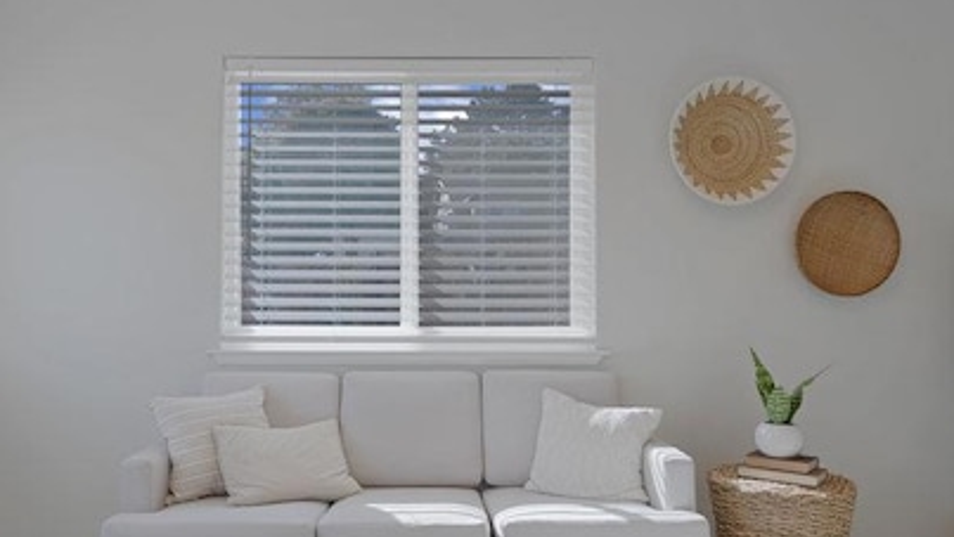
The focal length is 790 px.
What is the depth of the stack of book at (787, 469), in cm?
287.9
